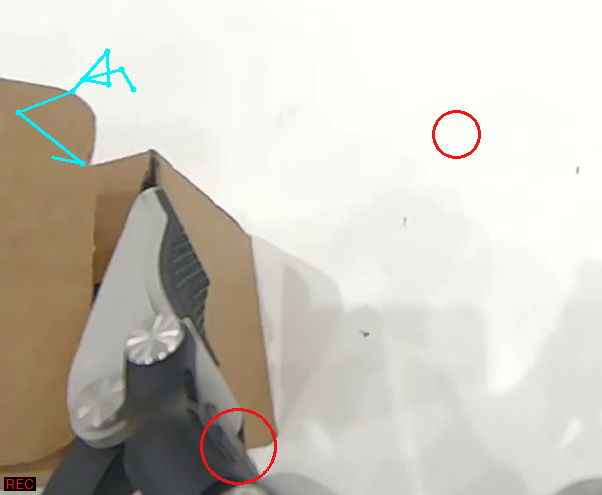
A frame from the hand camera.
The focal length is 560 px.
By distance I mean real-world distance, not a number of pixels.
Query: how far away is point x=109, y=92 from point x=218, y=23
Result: roughly 63 millimeters
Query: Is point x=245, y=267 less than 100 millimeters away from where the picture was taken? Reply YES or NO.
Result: NO.
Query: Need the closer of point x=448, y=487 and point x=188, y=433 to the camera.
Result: Point x=188, y=433 is the nearer one.
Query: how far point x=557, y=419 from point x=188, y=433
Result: Around 159 millimeters.
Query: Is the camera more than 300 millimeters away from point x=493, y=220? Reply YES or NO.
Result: NO.
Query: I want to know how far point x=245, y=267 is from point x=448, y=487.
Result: That's roughly 107 millimeters.
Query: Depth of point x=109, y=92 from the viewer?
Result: Looks like 286 millimeters.
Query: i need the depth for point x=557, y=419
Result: I'd say 194 millimeters.
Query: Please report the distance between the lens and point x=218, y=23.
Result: The camera is 286 millimeters from point x=218, y=23.
